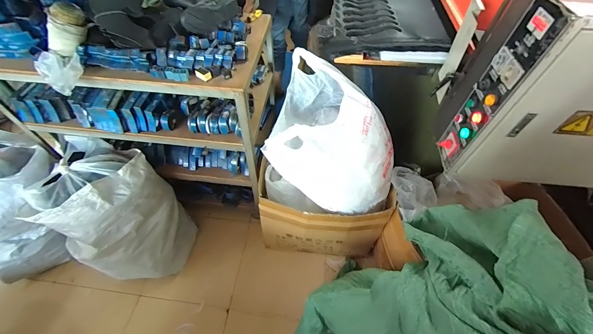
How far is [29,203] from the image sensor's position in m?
0.96

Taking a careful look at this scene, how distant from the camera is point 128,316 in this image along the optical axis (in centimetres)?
128.0

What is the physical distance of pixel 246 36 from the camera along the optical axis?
1093 mm

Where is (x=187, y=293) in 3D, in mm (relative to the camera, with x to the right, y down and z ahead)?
(-580, 671, 1386)

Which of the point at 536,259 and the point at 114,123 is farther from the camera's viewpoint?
the point at 114,123

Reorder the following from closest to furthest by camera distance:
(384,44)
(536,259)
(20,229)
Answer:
1. (536,259)
2. (384,44)
3. (20,229)

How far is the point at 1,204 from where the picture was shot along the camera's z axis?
102.0 centimetres

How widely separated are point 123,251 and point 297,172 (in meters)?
0.87

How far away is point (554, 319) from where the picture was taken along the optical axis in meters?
0.44

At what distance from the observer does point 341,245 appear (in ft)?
4.47

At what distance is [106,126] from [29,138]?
0.41 meters

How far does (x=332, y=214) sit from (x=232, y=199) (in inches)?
28.26

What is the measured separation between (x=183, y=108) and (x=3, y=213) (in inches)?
31.74

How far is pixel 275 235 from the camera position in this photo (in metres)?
1.36

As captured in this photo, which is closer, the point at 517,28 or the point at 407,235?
the point at 517,28

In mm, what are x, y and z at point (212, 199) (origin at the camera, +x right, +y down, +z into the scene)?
(-497, 195, 1552)

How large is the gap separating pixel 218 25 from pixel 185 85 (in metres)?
0.31

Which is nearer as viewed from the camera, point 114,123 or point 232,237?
point 114,123

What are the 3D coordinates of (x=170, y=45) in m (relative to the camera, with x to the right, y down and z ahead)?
(-0.477, -0.461, 0.990)

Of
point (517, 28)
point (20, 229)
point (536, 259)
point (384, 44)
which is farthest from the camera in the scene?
point (20, 229)

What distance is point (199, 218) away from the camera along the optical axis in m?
1.55

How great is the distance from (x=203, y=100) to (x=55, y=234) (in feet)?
3.16

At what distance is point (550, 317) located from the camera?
0.44 metres
